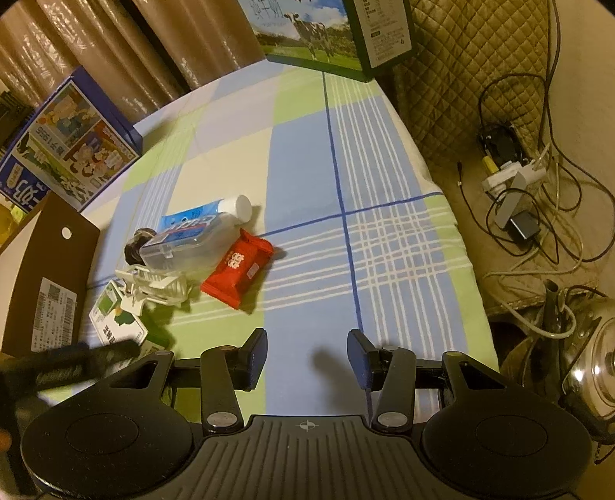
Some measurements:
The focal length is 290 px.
[request] Point column 506, row 316 further away than point column 162, row 109? Return JSON.
[reply] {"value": false}
[request] what is distance between point column 162, row 109 and point column 485, row 252
Use inches. Return JSON.
[reply] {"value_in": 30.7}
[request] How far is point column 152, row 78 from me, looking through this camera in inches? Return JSON.
[reply] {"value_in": 47.9}
